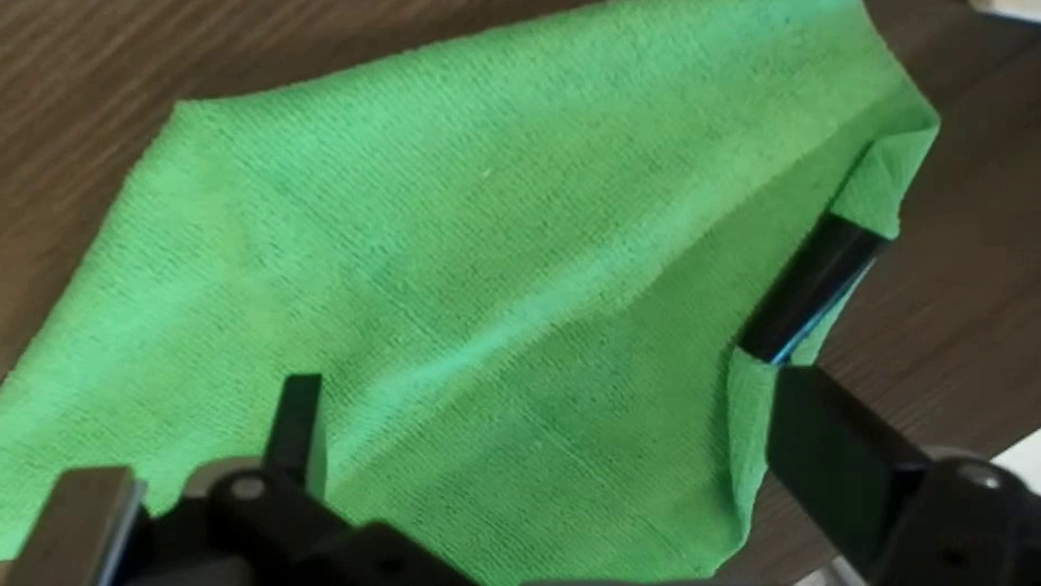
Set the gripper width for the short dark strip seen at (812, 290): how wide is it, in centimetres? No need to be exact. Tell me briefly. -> The true width of the short dark strip seen at (812, 290) is 2 cm.
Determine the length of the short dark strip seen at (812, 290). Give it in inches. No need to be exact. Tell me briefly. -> A ruler laid along the short dark strip seen at (812, 290) would read about 2 in.
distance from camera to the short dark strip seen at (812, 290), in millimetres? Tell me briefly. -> The depth of the short dark strip seen at (812, 290) is 264 mm.
